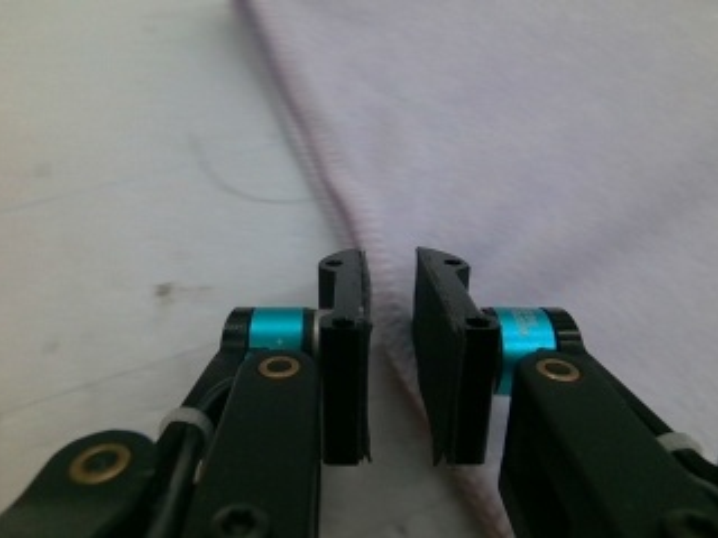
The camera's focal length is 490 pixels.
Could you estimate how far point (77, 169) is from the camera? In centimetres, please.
The depth of point (77, 169) is 13.7 cm.

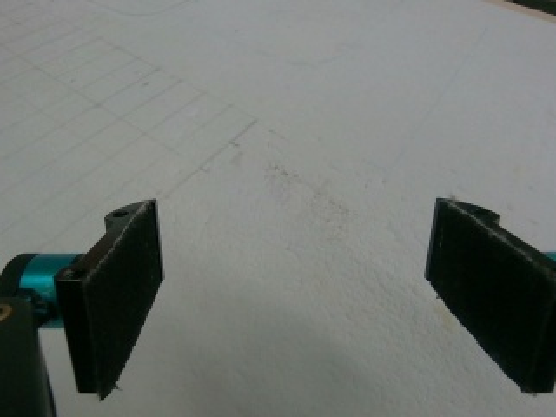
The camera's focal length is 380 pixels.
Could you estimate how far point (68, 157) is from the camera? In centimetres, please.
The depth of point (68, 157) is 18.1 cm.

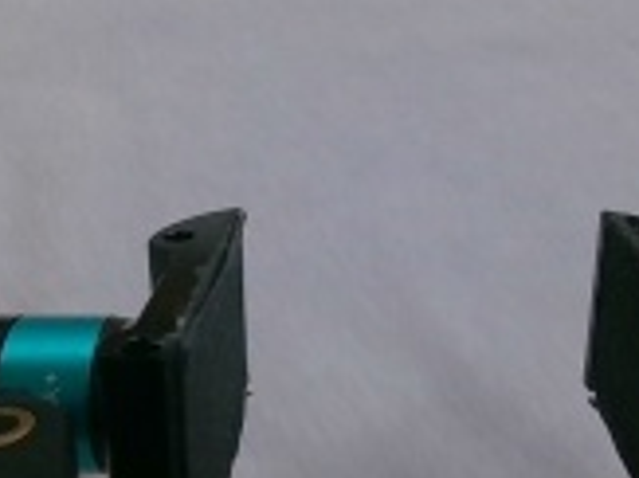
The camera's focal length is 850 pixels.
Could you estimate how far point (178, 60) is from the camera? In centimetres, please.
The depth of point (178, 60) is 21.7 cm.

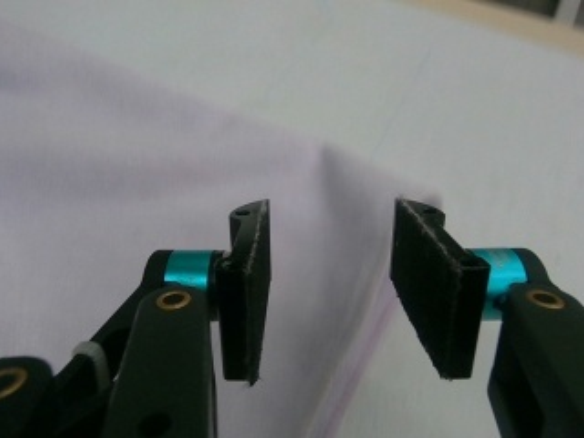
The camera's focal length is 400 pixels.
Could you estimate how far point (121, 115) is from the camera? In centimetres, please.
The depth of point (121, 115) is 20.6 cm.

